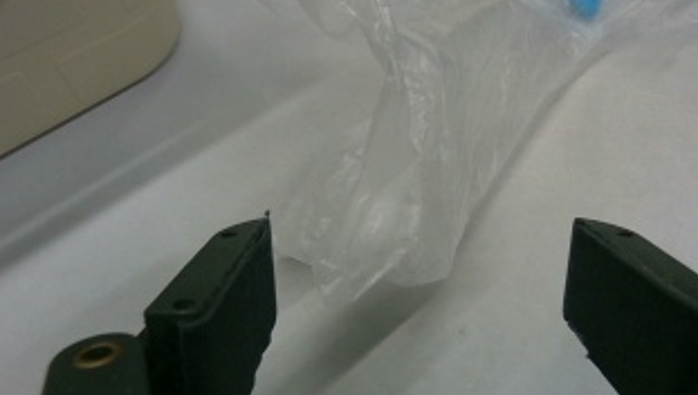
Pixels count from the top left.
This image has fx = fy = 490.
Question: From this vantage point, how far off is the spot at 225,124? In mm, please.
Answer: 164 millimeters.

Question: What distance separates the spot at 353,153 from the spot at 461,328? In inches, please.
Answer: 2.5 inches.

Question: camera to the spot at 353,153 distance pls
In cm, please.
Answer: 15.8 centimeters.

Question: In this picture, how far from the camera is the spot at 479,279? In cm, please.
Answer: 14.0 centimeters.

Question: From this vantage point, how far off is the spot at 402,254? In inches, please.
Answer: 5.1 inches.

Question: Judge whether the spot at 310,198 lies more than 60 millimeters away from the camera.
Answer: Yes.

